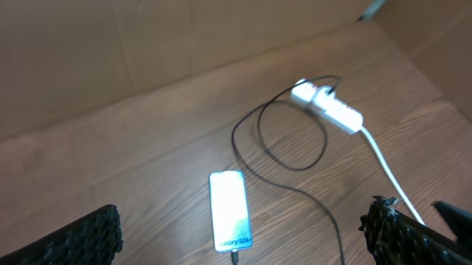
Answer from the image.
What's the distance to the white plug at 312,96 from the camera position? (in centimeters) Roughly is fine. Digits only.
63

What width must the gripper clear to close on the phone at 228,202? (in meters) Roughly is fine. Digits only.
0.07

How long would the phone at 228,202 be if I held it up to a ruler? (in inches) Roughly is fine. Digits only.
6

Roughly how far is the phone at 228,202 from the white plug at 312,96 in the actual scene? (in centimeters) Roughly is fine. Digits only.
34

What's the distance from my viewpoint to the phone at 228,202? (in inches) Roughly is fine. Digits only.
20

